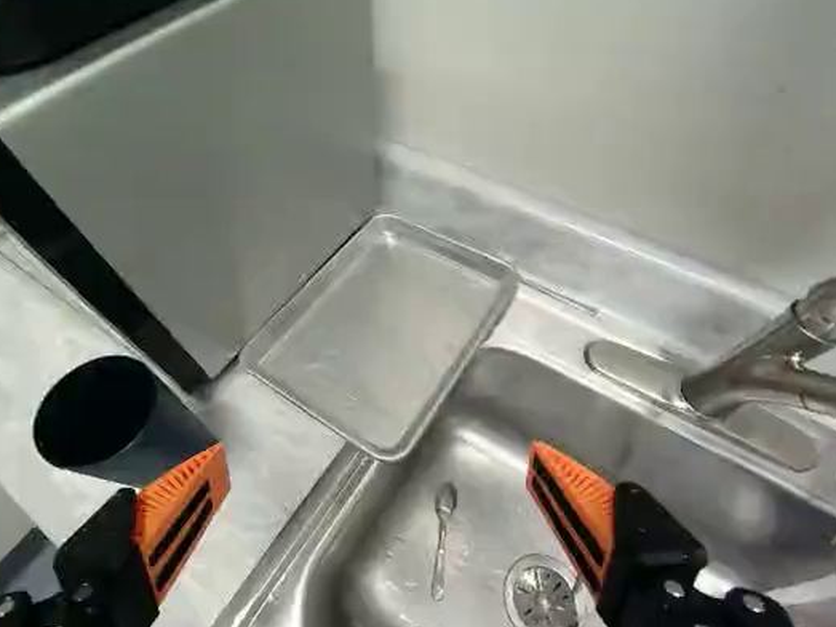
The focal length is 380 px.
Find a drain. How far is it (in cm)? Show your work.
Position in the image: (544, 602)
Edge pixels: (505, 606), (575, 598)
Span in the image = √((575 - 505)² + (606 - 598)²) = 70 px
Physical span ≈ 10.0 cm
Depth = focal length · physical span / span in the image = 380 · 10.0 / 70 = 54.3 cm
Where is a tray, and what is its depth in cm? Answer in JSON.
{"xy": [389, 327], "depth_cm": 50.5}
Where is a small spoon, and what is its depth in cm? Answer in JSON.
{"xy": [443, 531], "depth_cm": 58.0}
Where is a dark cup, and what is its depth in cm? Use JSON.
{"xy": [114, 421], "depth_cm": 34.6}
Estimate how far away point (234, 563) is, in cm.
38.2
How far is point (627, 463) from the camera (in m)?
0.501
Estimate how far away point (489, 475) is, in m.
0.610
